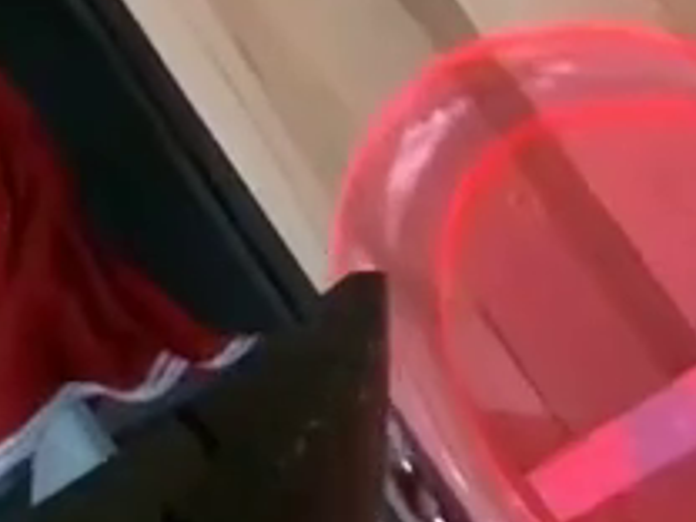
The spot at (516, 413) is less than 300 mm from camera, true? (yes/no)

yes

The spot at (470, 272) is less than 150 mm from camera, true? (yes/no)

no

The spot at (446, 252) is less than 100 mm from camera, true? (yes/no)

no

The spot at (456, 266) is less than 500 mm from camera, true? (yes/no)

yes

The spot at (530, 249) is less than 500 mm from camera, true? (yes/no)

yes

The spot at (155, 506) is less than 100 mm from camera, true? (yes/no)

yes

